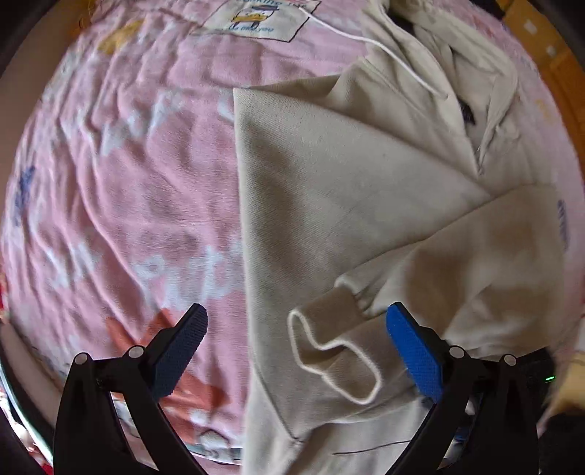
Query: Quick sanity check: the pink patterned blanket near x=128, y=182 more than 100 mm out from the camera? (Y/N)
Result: Y
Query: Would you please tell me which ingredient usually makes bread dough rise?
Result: Yeast.
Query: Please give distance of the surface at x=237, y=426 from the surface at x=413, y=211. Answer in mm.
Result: 294
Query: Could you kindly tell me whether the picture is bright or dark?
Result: It's bright and well lit.
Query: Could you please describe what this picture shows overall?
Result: A beige hooded garment with a pale drawstring lies partly bunched up on a pink patterned fabric. Two dark gripper fingers with bright blue tips reach in from the bottom of the view.
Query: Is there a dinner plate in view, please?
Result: No, there isn't.
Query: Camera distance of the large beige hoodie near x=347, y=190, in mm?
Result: 169
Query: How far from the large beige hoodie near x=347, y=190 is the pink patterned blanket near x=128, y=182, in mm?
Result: 227
